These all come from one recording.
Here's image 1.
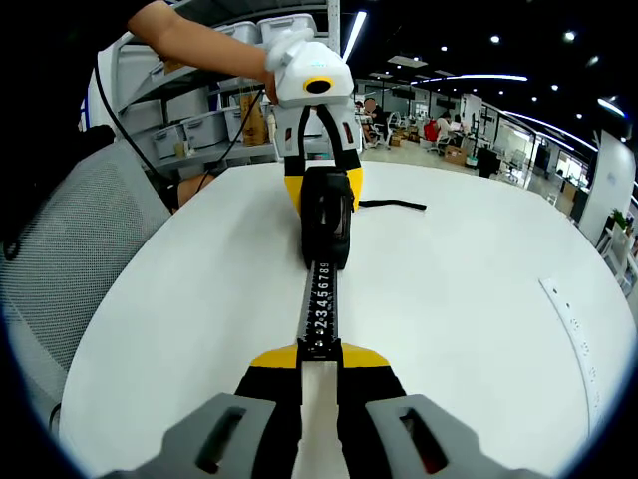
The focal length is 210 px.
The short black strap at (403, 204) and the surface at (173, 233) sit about 35 cm from each other.
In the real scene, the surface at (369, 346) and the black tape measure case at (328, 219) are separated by 11 cm, point to point.
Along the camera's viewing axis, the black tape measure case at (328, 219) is 17 cm out.
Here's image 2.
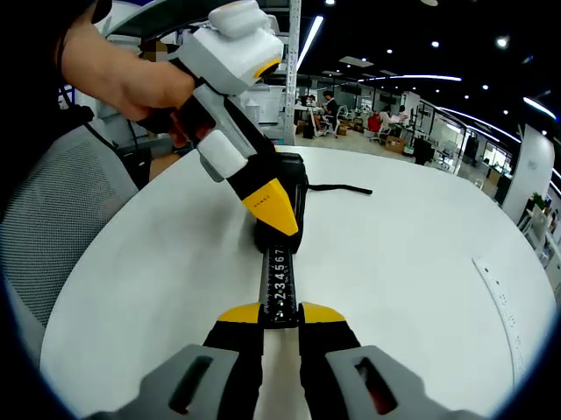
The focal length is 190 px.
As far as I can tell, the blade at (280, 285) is 13 cm from the camera.
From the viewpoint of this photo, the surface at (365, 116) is 472 cm away.
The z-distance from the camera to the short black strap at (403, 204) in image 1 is 30 cm.
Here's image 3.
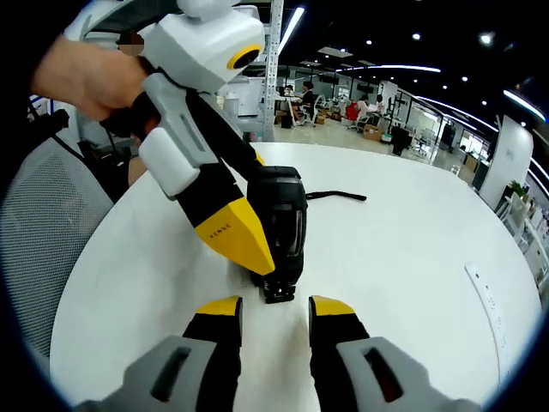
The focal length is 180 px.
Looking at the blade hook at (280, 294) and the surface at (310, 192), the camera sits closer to the blade hook at (280, 294).
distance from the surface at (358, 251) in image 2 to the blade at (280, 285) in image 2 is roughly 10 cm
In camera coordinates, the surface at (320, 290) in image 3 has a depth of 15 cm.
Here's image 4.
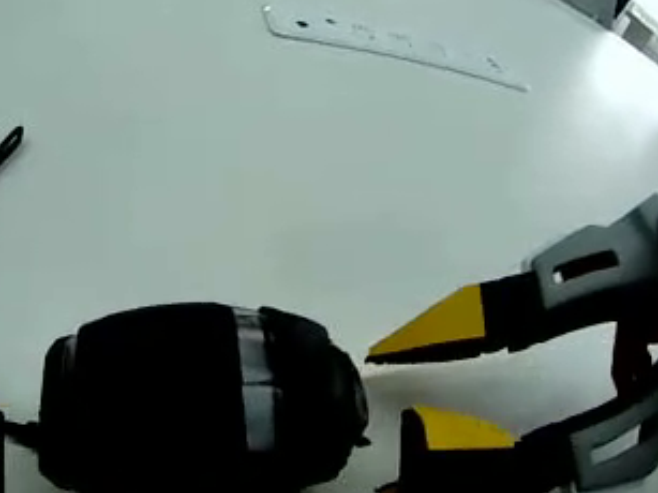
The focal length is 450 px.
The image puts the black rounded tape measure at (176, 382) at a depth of 9 cm.
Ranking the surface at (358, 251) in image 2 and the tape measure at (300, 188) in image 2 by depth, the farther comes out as the surface at (358, 251) in image 2.
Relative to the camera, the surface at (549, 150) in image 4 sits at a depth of 38 cm.
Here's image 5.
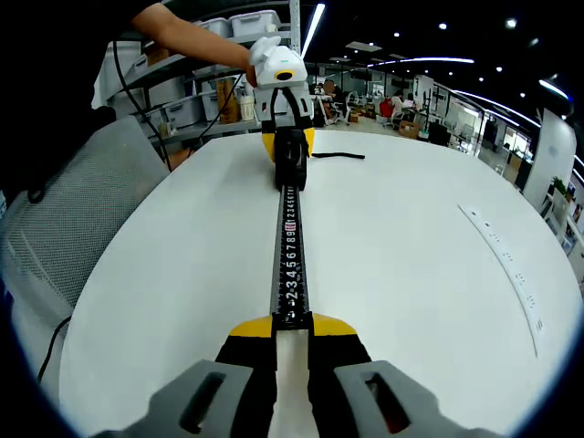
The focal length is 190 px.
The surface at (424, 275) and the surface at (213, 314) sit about 19 cm from each other.
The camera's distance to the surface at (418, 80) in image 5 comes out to 363 cm.
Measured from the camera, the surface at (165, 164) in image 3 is 6 cm away.
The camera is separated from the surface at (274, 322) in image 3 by 12 cm.
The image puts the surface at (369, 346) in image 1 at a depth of 14 cm.
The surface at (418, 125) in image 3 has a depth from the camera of 378 cm.
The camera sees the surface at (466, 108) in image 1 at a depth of 380 cm.
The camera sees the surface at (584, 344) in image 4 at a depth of 26 cm.
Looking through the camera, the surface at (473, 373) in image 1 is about 11 cm away.
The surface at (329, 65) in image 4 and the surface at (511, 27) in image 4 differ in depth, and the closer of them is the surface at (329, 65) in image 4.
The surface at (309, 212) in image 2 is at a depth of 24 cm.
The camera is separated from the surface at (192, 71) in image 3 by 7 cm.
